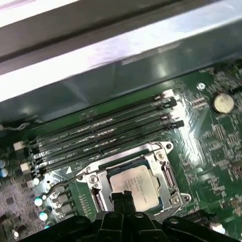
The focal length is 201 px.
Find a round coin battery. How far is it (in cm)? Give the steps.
Position in the image: (223, 103)
Endpoints: (214, 99), (233, 108)
Span in pixels = √((233 − 214)² + (108 − 99)²) = 21 px
True span ≈ 2.1 cm
Depth = focal length × true span / span in pixels = 201 × 2.1 / 21 = 20.1 cm
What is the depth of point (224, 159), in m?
0.203
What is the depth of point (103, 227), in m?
0.097
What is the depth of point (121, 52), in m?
0.054
